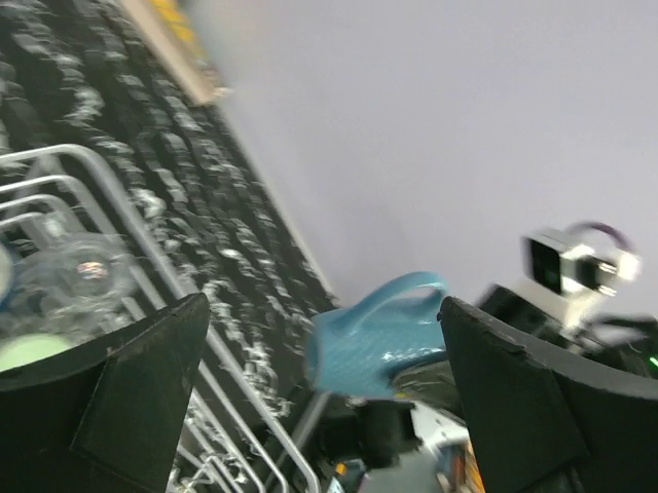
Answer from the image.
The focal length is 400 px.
the light blue mug at (360,344) distance from fingertips: 0.152 m.
